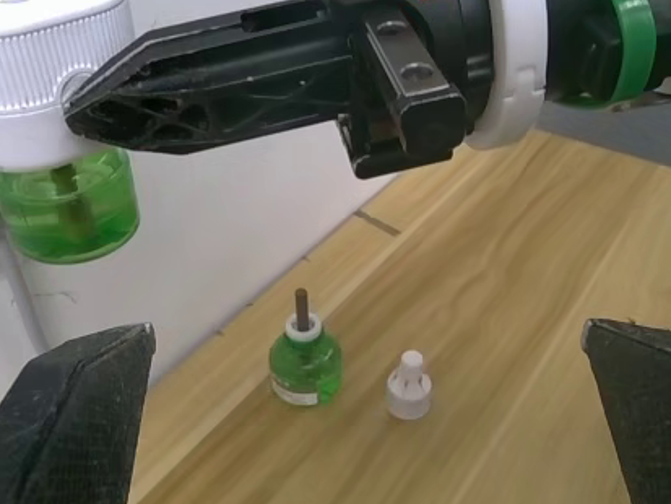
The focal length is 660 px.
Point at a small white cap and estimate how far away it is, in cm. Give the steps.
Pixel: (408, 384)
Opposite edges: (387, 384), (431, 384)
Apparent span = 431 − 387 = 44 px
Actual span ≈ 2.5 cm
Distance = focal length × actual span / apparent span = 660 × 2.5 / 44 = 37.5 cm
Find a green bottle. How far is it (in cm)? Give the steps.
Pixel: (64, 205)
Opposite edges: (4, 223), (135, 198)
Apparent span = √((135 − 4)² + (223 − 198)²) = 133 px
Actual span ≈ 4.2 cm
Distance = focal length × actual span / apparent span = 660 × 4.2 / 133 = 20.8 cm
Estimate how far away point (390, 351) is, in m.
0.42
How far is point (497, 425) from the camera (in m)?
0.38
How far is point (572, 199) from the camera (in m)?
0.56
